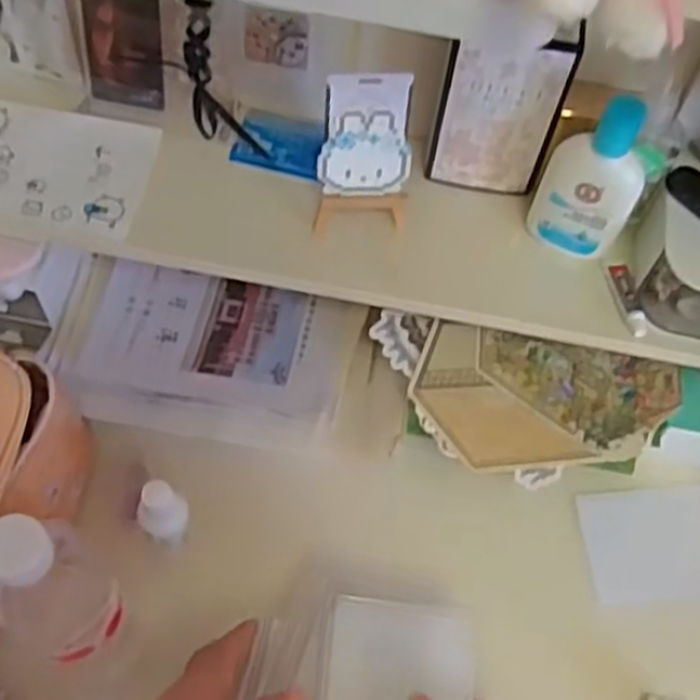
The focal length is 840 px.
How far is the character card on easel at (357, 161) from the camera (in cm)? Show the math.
Opposite edges: (405, 73), (398, 227)
Physical span ≈ 10.3 cm
Span in pixels = √((405 - 398)² + (227 - 73)²) = 154 px
Distance from the camera = focal length × physical span / span in pixels = 840 × 10.3 / 154 = 56.2 cm
